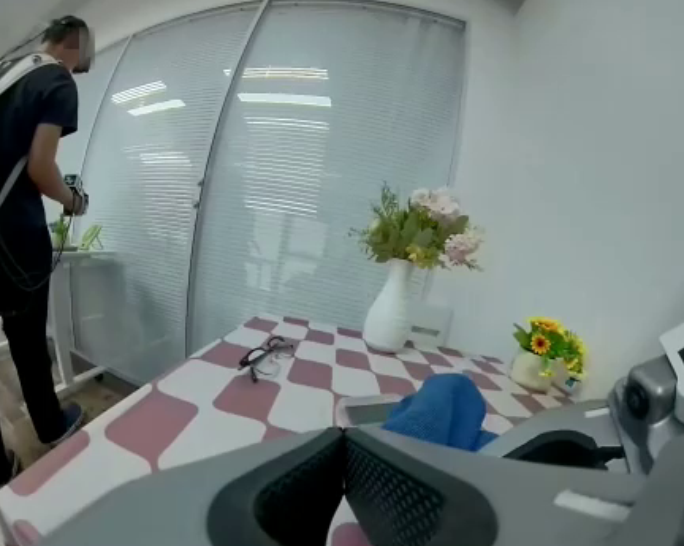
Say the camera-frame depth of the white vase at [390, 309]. ~487 mm
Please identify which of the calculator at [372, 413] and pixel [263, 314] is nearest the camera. The calculator at [372, 413]
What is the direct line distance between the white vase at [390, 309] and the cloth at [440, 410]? ~357 mm
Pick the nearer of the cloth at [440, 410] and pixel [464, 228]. The cloth at [440, 410]
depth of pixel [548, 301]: ~813 mm
